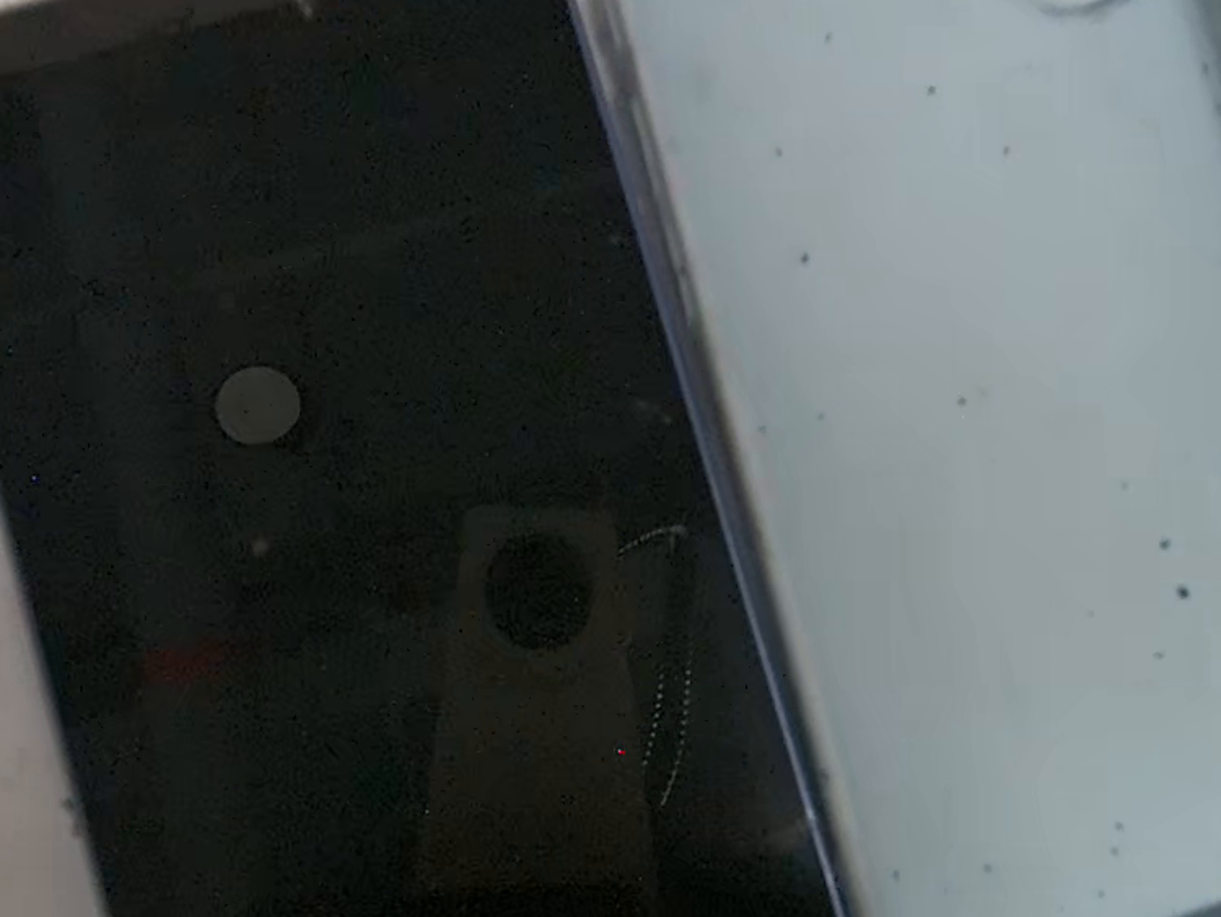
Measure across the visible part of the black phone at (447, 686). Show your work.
Actual size ≈ 7.0 cm
Endpoints: (81, 791), (743, 602)
Apparent size = √((743 − 81)² + (791 − 602)²) = 688 px
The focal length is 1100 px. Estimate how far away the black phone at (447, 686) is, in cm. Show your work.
Distance from the camera = focal length × actual size ÷ apparent size = 1100 × 7.0 ÷ 688 = 11.2 cm
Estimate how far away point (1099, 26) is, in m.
0.137
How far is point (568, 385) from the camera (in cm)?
11.9
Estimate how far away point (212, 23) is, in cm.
11.9
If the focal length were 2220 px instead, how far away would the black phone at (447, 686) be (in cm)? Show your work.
Distance from the camera = focal length × actual size ÷ apparent size = 2220 × 7.0 ÷ 688 = 22.6 cm
